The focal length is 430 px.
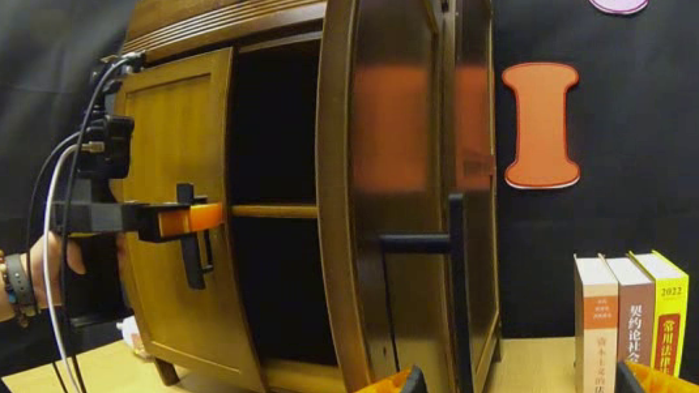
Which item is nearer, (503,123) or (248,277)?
(248,277)

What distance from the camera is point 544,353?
2.386 ft

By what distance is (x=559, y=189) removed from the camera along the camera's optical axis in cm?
79.2

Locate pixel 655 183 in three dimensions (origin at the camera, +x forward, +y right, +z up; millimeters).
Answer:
(705, 630, 26)

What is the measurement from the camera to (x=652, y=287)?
345mm

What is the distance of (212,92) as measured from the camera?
52.3cm

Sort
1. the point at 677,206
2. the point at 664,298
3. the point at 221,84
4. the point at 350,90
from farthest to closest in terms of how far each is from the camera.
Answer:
the point at 677,206 → the point at 221,84 → the point at 664,298 → the point at 350,90

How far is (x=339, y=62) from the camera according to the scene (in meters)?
0.19

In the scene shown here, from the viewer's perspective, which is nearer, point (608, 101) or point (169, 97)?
point (169, 97)

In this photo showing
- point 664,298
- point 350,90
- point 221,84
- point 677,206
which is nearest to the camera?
point 350,90

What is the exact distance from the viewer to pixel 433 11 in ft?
1.09

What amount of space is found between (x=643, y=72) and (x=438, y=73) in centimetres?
64.8

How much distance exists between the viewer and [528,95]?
800 millimetres

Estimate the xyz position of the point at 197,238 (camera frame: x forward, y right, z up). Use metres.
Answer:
(0.525, -0.203, -0.060)

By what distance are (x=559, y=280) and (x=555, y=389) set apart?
0.31 metres

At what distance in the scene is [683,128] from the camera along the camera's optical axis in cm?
66.9

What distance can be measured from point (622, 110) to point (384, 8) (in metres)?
0.75

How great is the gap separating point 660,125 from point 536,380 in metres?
0.65

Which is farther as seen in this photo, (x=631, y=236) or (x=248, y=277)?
(x=631, y=236)

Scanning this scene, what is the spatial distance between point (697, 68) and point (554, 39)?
0.34 meters

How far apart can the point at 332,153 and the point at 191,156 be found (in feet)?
1.35

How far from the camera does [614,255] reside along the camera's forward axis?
2.460 ft

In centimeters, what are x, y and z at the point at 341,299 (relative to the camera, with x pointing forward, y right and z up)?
(20.0, -0.6, -5.6)
